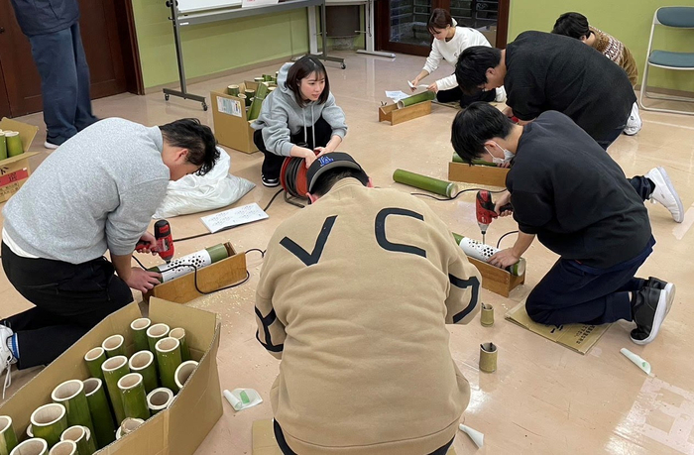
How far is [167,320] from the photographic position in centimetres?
186

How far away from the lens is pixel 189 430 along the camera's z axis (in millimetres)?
1678

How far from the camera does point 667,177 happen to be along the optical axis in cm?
297

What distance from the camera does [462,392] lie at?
1368mm

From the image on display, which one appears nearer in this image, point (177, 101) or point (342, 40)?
point (177, 101)

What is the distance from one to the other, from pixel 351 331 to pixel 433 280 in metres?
0.21

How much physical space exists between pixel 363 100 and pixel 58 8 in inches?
91.8

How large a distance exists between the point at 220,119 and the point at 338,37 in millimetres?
3219

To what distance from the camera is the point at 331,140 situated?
3.30m

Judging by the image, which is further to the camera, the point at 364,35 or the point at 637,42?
the point at 364,35

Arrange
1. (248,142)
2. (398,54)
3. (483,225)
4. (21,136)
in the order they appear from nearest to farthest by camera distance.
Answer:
(483,225)
(21,136)
(248,142)
(398,54)

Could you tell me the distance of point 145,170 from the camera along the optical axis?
71.7 inches

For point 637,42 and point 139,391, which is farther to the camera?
point 637,42

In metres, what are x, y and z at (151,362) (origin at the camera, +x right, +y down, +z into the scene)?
(-0.55, 0.38, 1.71)

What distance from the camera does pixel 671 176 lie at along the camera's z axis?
349cm

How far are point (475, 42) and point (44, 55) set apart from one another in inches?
118

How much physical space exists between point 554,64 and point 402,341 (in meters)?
2.08

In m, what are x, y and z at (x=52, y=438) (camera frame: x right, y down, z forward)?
(-0.72, 0.52, 1.50)

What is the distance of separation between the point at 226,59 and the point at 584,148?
4660mm

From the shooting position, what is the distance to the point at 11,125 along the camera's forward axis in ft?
10.9

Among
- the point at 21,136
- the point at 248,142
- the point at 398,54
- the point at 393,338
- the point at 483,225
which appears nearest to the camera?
the point at 393,338

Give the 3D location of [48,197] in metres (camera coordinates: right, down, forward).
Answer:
(-0.88, -0.09, 1.80)

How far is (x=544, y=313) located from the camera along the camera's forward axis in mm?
2250
